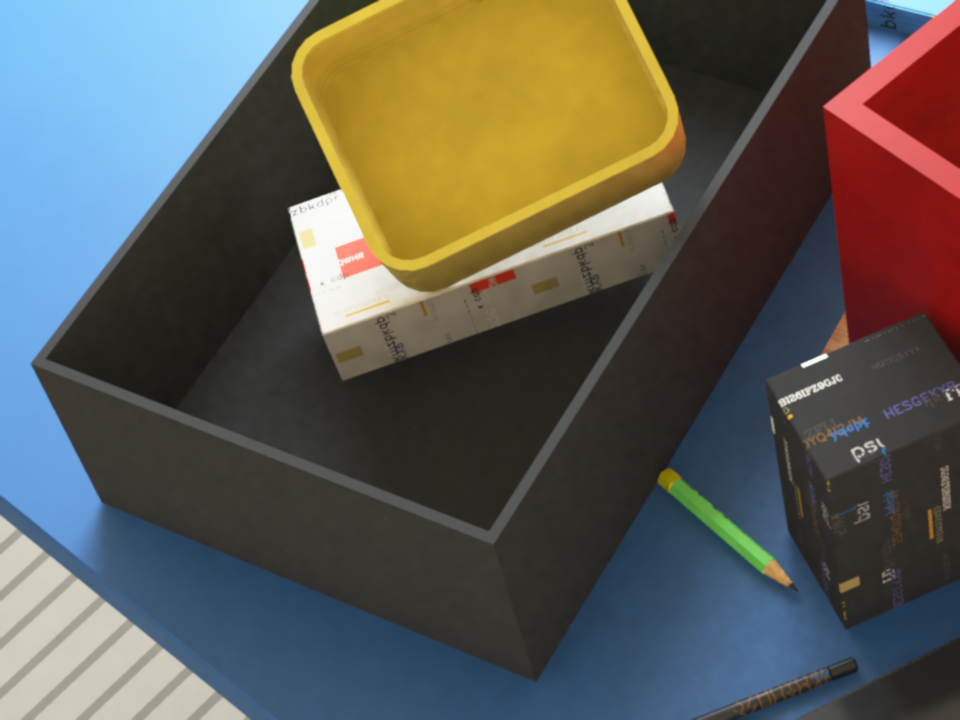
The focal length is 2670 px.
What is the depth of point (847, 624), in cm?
125.0
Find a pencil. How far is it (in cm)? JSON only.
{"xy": [723, 527], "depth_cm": 128.9}
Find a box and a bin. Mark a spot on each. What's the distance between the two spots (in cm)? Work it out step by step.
Box: at (873, 467), depth ~ 116.2 cm
Bin: at (485, 124), depth ~ 132.2 cm
Offset across the image ~ 23.5 cm
Depth offset = 132.2 - 116.2 = 16.0 cm
Distance = sqrt(offset across the image**2 + depth offset**2) = sqrt(23.5**2 + 16.0**2) = 28.4 cm
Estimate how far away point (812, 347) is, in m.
1.356
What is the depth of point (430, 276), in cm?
128.1
